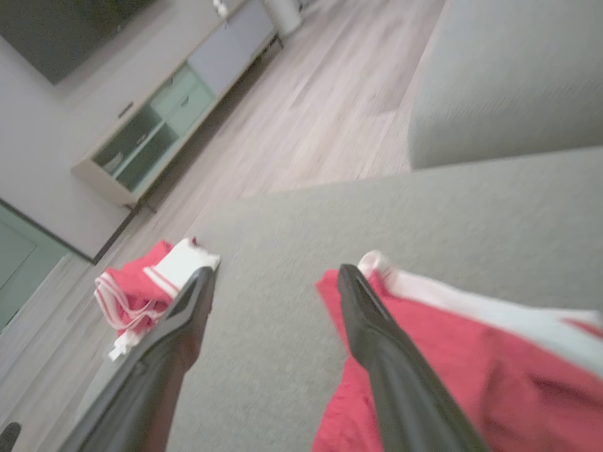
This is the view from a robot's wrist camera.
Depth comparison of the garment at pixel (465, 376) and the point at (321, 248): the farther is the point at (321, 248).
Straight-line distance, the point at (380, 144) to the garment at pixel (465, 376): 1056mm.
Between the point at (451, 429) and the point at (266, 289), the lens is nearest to the point at (451, 429).
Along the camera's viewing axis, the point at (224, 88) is 2387mm out.
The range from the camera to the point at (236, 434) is 250mm.
